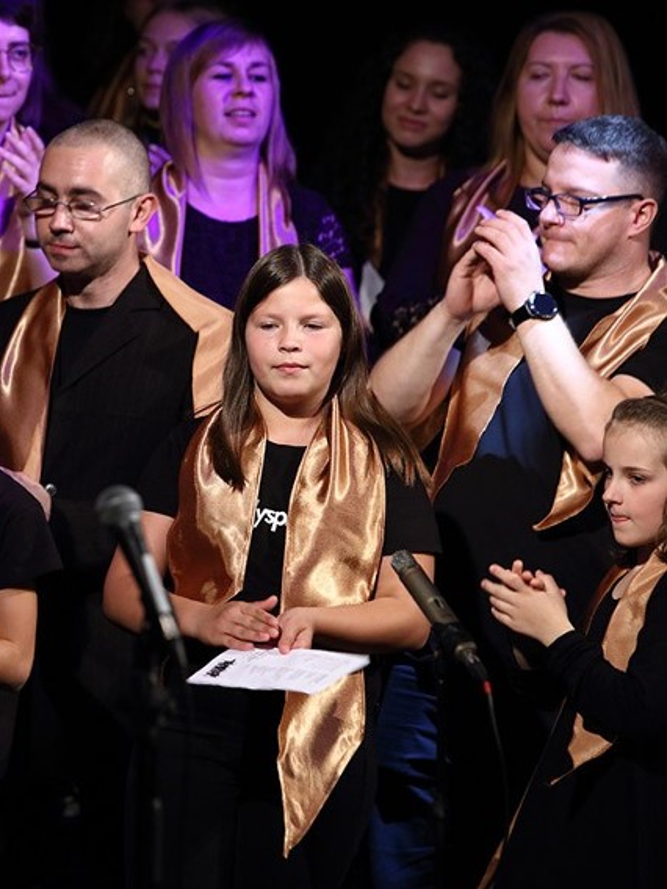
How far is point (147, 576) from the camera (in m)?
6.043
